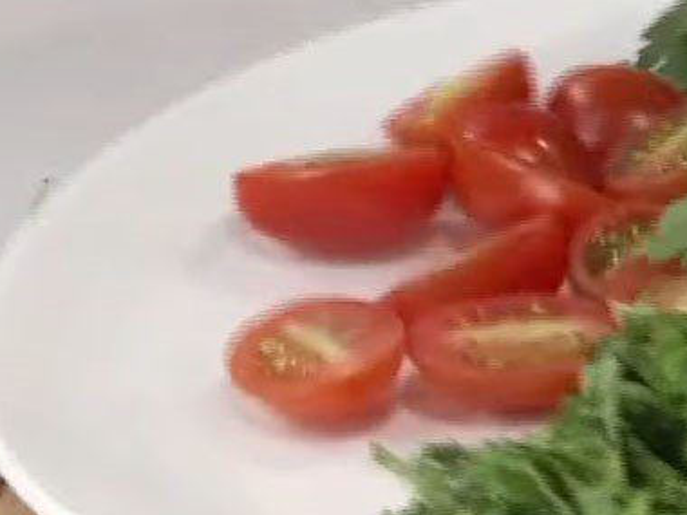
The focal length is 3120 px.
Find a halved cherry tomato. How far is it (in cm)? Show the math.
Pixel: (346, 197)
Edge pixels: (239, 206), (445, 188)
Span in pixels = sqrt((445 - 239)^2 + (206 - 188)^2) = 207 px
Actual span ≈ 3.1 cm
Distance from the camera = focal length * actual span / span in pixels = 3120 * 3.1 / 207 = 46.7 cm
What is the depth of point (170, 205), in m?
0.49
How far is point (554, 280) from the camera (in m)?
0.46
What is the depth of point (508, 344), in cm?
43.6
